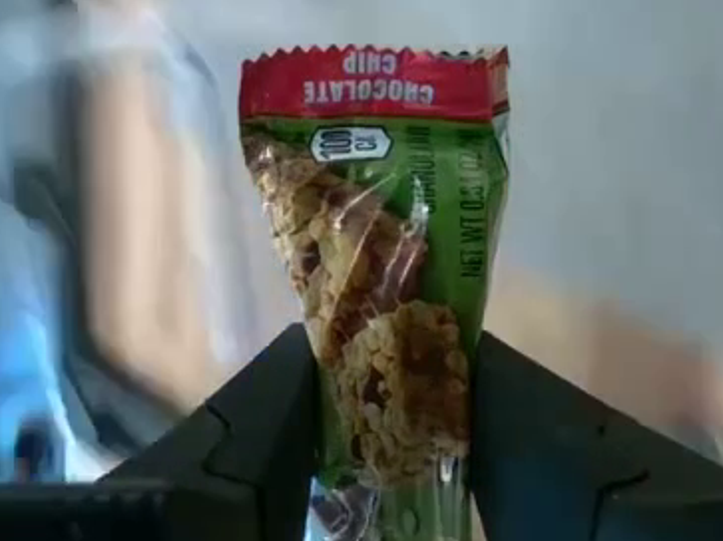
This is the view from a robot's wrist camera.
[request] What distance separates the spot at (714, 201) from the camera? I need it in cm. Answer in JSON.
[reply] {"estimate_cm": 22.8}
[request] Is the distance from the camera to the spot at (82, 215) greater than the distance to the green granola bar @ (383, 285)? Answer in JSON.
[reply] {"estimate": true}
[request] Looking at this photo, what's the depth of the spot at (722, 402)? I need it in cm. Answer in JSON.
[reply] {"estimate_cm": 24.5}
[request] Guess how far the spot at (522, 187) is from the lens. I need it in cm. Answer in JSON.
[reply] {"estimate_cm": 26.4}
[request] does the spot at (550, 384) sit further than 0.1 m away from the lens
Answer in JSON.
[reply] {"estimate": false}
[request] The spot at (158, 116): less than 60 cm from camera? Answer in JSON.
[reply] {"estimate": true}
